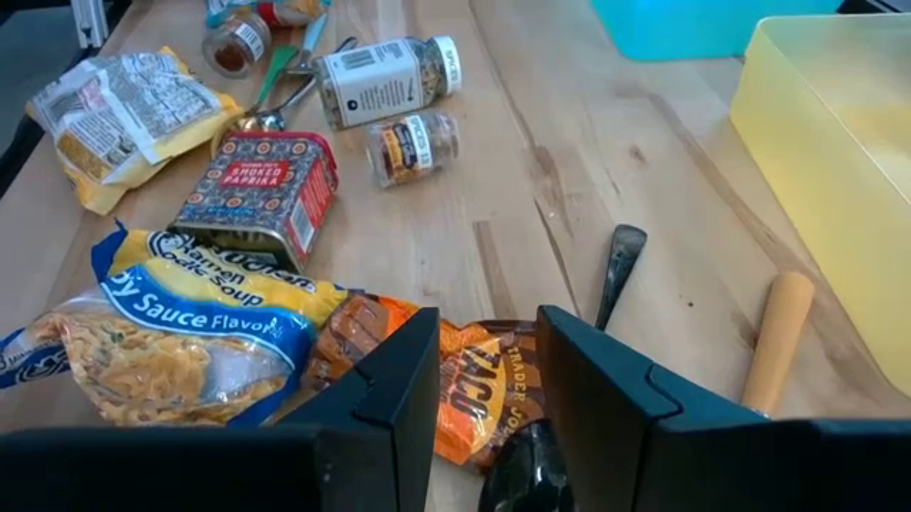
Of the two, the red paprika tin at 265,192 and the orange snack packet at 477,391, which one is farther back? Answer in a sentence. Answer: Of the red paprika tin at 265,192 and the orange snack packet at 477,391, the camera is farther from the red paprika tin.
the red paprika tin at 265,192 how wide
I need it in cm. Answer in a sentence. Answer: Side to side, the width of the red paprika tin at 265,192 is about 7.0 cm.
Please identify which of the black-handled utensil at 619,263 and the wooden handle at 775,343 is nearest the camera. Answer in a sentence. Answer: Between the black-handled utensil at 619,263 and the wooden handle at 775,343, the one closer to the camera is the wooden handle.
